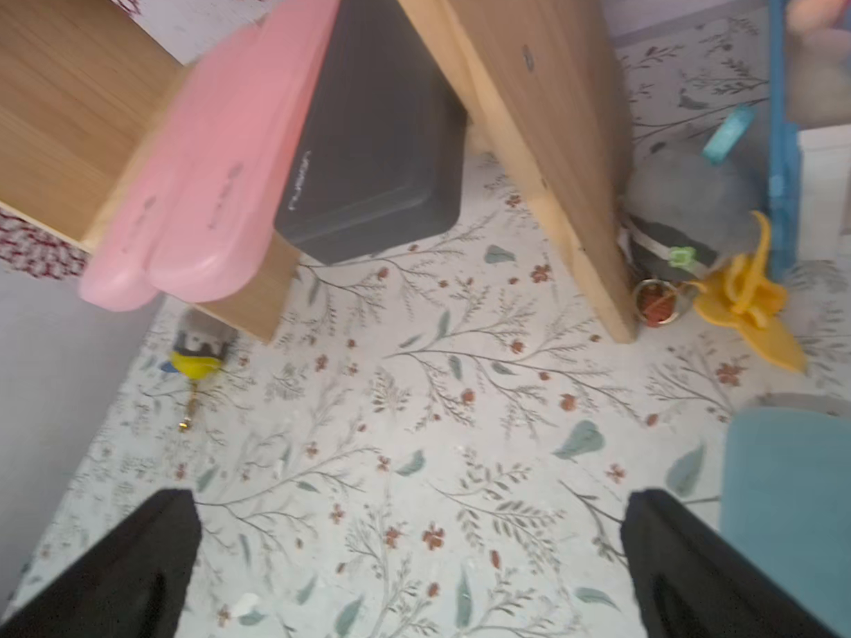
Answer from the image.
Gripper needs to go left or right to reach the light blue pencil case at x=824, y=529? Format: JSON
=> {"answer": "right"}
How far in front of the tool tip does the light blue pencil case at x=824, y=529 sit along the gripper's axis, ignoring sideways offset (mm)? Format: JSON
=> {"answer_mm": 85}
